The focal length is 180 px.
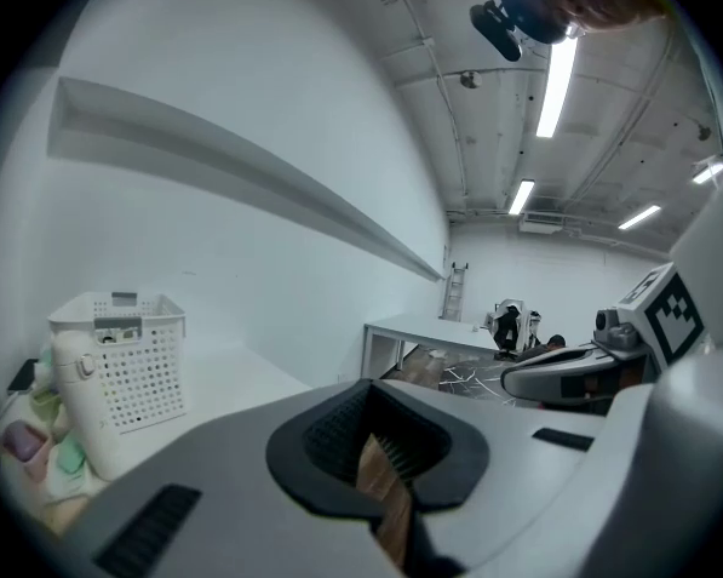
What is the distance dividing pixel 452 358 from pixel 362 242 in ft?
8.036

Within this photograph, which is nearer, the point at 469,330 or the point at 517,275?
the point at 469,330

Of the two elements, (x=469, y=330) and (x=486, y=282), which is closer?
(x=469, y=330)

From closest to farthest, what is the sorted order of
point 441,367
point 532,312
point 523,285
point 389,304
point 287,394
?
point 287,394, point 389,304, point 441,367, point 532,312, point 523,285

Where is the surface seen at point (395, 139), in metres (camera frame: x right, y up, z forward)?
(0.274, 1.266, 1.289)

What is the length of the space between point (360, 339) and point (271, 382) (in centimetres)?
97.8

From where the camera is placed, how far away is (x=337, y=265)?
108.9cm

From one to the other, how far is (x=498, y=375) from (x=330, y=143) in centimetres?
129.5

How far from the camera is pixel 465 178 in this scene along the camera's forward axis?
8.880 feet

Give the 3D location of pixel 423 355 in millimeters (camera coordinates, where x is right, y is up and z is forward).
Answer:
(959, -1042, 2666)

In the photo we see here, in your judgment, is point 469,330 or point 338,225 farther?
point 469,330

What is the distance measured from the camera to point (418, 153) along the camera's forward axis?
179.8 cm

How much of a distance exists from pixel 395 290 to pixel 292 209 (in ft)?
4.453

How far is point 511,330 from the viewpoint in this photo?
2.212 meters

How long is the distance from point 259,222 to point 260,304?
333mm

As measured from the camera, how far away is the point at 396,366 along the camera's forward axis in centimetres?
213.0

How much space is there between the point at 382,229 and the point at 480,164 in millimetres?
2561

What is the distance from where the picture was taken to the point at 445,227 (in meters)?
3.573

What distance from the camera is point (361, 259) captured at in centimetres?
130.5

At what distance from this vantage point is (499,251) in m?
3.630

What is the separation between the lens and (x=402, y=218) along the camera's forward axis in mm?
1509

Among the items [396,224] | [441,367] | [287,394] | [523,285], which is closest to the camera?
[287,394]

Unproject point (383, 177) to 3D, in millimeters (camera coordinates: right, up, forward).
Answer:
(147, 784, 1168)
